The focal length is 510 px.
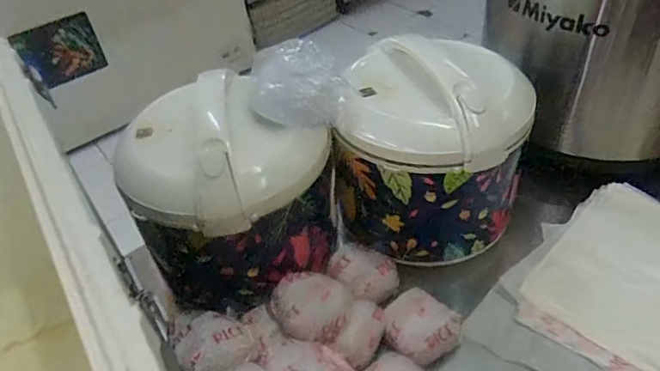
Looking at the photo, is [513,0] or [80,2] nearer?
[513,0]

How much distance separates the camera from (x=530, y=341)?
1.959ft

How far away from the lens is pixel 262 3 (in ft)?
8.162

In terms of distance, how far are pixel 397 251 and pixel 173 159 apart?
0.303 m

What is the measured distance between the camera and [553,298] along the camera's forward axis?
0.631 metres

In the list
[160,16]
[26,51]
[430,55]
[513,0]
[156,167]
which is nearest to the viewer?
[156,167]

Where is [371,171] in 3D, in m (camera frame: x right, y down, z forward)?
(0.048, -0.016, 0.585)

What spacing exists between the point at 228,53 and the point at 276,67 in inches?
79.47

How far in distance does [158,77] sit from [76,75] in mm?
373

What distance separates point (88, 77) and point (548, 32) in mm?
1902

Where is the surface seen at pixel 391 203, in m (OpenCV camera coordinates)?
(0.073, 0.022, 0.603)

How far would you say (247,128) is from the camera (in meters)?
0.587

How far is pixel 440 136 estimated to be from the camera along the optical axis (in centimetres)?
55.2

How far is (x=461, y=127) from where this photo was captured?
54.9cm

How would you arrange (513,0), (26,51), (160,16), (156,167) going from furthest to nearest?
(160,16) > (26,51) > (513,0) > (156,167)

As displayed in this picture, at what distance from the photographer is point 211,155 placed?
0.505 m

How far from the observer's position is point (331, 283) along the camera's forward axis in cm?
58.5

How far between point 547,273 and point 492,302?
0.088 m

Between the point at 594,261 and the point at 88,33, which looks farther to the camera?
the point at 88,33

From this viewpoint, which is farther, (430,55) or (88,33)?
(88,33)

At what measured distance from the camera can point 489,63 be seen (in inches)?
24.12

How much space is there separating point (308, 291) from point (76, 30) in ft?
6.038

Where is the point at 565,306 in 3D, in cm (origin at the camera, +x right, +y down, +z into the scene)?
(29.1, 14.9, 62.4)
